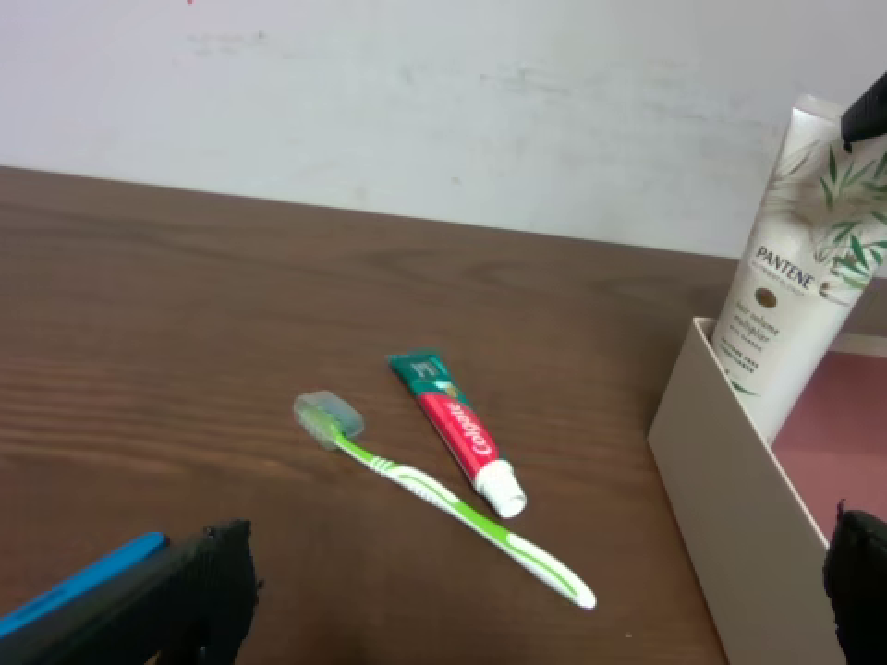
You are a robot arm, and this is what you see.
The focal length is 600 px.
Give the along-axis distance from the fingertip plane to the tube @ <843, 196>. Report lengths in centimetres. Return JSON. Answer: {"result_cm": 17.3}
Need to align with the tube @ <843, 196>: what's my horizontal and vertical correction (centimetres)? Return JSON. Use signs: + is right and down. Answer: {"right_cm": 12.9, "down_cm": -1.5}
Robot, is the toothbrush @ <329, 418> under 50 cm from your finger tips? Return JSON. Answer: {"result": true}
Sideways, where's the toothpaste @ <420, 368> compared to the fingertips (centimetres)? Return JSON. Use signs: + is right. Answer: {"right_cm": -6.8}
